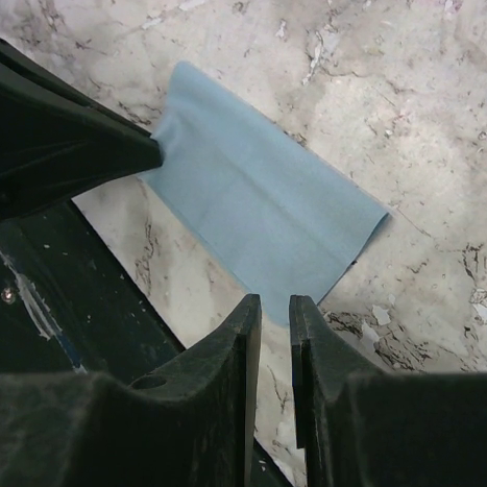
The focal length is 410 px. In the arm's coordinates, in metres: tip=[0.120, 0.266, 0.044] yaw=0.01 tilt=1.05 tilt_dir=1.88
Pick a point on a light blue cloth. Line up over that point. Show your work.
Light blue cloth: pixel (284, 221)
Spot straight below the gripper: (311, 300)
Gap right in the picture ≈ -0.013 m
Gap up in the picture ≈ 0.035 m
Picture right, in the arm's axes = (cos(yaw), sin(yaw)) = (cos(0.01), sin(0.01)) = (1.000, 0.010)
Picture up, in the arm's axes = (-sin(yaw), cos(yaw)) = (-0.010, 1.000)
Move = gap right × picture right + gap up × picture up = -0.013 × (1.000, 0.010) + 0.035 × (-0.010, 1.000) = (-0.013, 0.035) m
Goal = tip + move = (0.120, 0.266) + (-0.013, 0.035) = (0.107, 0.301) m
Distance to move = √((-0.013)² + 0.035²) = 0.037 m
Lined up to begin with (within 0.02 m)? 0.037 ≥ 0.02, so no
